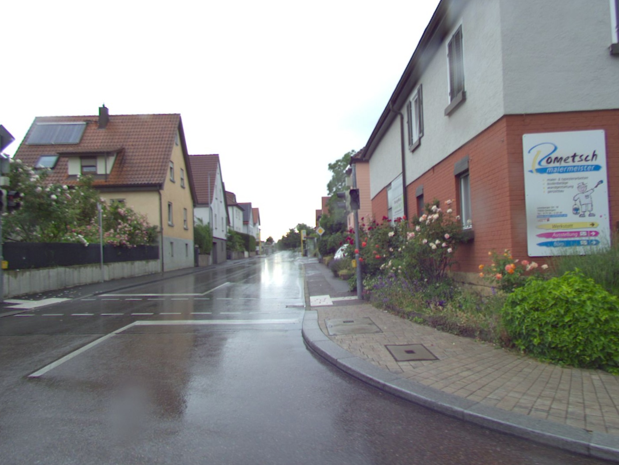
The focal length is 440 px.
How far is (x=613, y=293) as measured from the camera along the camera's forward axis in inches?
206

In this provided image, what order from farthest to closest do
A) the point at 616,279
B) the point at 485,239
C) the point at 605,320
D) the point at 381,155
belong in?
1. the point at 381,155
2. the point at 485,239
3. the point at 616,279
4. the point at 605,320

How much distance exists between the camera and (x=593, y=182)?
713 centimetres

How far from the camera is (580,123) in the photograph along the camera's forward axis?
23.6ft

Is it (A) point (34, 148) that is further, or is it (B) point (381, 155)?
(A) point (34, 148)

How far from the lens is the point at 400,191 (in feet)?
51.6

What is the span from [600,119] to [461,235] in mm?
3106

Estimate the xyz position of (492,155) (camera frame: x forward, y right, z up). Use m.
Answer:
(7.89, 3.31, 1.35)

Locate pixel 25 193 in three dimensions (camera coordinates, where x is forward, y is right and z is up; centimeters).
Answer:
(1362, -865, 115)

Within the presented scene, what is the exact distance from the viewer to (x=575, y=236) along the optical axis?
7087 mm

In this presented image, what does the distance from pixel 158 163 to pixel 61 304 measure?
1633 centimetres

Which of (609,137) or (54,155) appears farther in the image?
(54,155)

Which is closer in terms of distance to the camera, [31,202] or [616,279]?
[616,279]

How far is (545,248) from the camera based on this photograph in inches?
282

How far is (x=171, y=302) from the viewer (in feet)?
93.9

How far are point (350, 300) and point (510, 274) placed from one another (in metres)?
5.97

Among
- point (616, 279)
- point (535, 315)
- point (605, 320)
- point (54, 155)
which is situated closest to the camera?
point (605, 320)

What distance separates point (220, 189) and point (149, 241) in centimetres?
2089

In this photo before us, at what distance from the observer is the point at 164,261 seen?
26.9m

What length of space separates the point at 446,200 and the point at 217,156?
121 feet

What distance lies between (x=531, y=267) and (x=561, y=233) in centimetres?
86

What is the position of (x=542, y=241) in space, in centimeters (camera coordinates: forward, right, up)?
(717, 384, -15)

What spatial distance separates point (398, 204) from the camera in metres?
16.0
